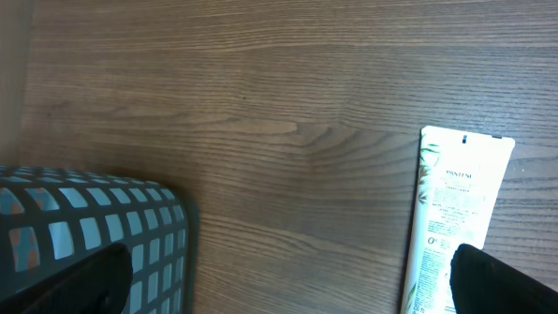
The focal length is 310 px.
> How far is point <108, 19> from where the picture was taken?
44.5 centimeters
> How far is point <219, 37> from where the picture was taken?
38.1 centimeters
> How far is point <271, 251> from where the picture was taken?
35.4 centimeters
